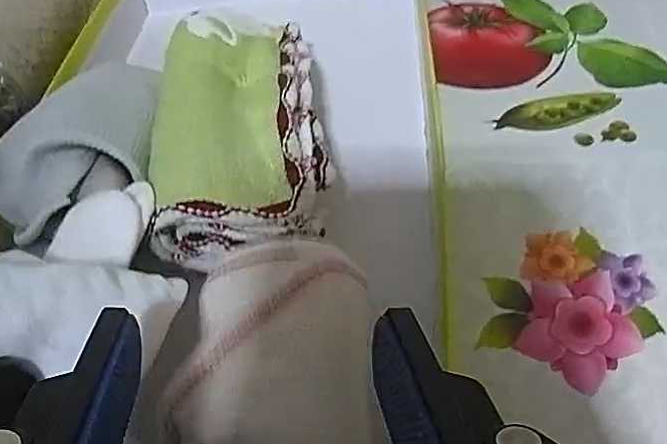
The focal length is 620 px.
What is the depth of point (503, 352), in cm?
16.2
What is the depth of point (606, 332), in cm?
15.6
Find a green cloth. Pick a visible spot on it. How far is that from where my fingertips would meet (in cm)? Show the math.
Where the fingertips would meet: at (256, 339), depth ≈ 12.9 cm
Green cloth: at (213, 150), depth ≈ 18.7 cm
Forward = object depth - fingertip depth = 18.7 - 12.9 = 5.8 cm
Right of the fingertips ≈ -1.3 cm
Down from the fingertips ≈ -4.2 cm
Distance = √(forward² + right² + down²) = √(5.8² + (-1.3)² + (-4.2)²) = 7.3 cm
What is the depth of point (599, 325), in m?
0.158
